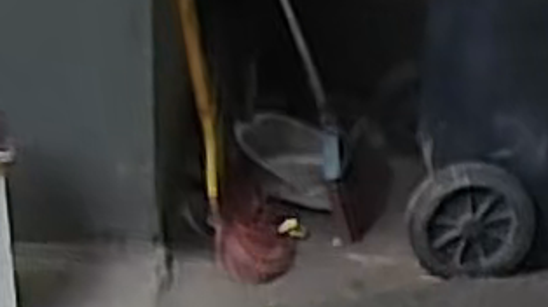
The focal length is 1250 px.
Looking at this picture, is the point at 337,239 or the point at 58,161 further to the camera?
the point at 337,239

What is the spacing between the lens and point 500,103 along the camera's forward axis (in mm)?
1712

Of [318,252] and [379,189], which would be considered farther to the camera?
[379,189]

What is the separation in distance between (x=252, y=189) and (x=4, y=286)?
489mm

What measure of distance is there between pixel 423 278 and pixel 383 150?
358 millimetres

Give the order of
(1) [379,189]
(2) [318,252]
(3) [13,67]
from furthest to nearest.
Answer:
(1) [379,189], (2) [318,252], (3) [13,67]

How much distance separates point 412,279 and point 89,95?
512 millimetres

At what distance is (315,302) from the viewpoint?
1630 mm

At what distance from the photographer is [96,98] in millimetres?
1633

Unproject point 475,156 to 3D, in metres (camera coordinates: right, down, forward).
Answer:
(0.279, 0.004, 1.741)

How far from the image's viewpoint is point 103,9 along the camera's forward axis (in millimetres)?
1601

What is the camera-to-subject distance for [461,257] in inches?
67.94

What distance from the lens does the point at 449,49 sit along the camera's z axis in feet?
5.699

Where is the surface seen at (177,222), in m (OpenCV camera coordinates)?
(-0.132, 0.094, 1.699)

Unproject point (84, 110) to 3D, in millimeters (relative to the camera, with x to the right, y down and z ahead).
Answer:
(-250, -57, 1640)

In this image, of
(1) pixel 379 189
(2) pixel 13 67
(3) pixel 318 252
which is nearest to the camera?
(2) pixel 13 67

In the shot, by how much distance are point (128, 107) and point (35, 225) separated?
20.8 cm

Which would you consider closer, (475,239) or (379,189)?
(475,239)

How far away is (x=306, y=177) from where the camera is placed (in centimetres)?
190.1

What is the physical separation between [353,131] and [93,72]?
53.5cm

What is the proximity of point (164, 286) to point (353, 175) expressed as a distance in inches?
17.87

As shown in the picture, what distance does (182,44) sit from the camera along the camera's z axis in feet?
5.495

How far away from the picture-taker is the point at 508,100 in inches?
66.98
